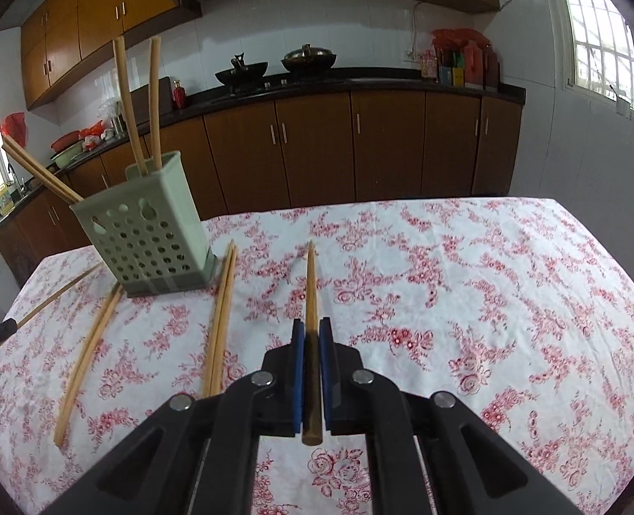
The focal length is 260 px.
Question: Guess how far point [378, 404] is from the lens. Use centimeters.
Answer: Maybe 6.5 centimeters.

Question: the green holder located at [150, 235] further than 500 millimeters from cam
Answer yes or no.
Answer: No.

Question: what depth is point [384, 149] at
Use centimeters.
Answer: About 132.3 centimeters.

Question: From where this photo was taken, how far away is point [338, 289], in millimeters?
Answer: It's roughly 261 millimeters from the lens.

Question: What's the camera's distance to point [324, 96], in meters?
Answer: Looks like 1.133 meters.

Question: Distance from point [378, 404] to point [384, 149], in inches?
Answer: It's about 57.2 inches.

